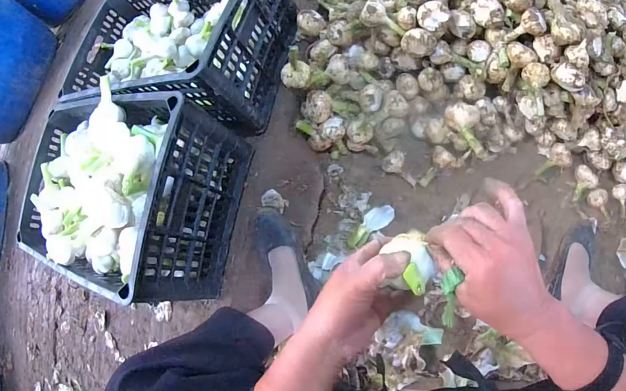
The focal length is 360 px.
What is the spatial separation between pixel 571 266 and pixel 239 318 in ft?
1.891

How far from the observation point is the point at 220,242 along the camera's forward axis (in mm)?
618

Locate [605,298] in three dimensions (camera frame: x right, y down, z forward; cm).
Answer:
(48.4, 15.3, 42.6)

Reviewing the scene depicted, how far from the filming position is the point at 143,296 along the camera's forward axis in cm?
43.9

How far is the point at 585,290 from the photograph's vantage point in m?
0.459

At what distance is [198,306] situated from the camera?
626mm

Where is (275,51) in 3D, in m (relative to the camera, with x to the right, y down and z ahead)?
(-0.080, -0.285, 0.663)

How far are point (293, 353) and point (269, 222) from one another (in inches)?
14.35

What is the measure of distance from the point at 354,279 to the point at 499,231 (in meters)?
0.123

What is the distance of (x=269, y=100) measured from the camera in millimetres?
665

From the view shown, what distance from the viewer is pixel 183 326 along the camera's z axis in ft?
2.073

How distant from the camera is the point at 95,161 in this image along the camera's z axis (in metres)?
0.468

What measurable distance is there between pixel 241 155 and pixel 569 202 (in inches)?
25.86

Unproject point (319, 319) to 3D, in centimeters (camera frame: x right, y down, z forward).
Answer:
(0.4, 10.3, 28.7)

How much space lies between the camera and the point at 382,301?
12.61 inches

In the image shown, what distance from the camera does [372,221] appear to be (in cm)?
67.2
